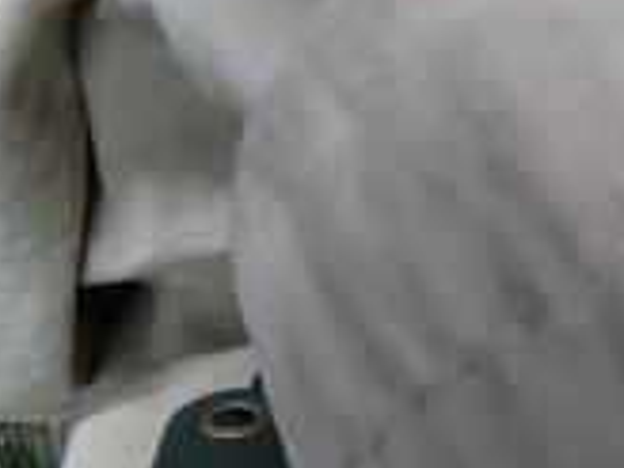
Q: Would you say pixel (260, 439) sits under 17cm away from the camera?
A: Yes.
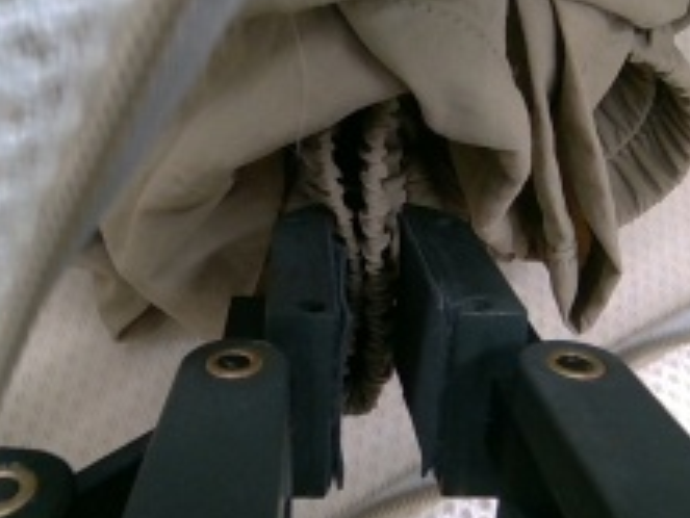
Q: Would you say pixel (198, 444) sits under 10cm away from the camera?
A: Yes.
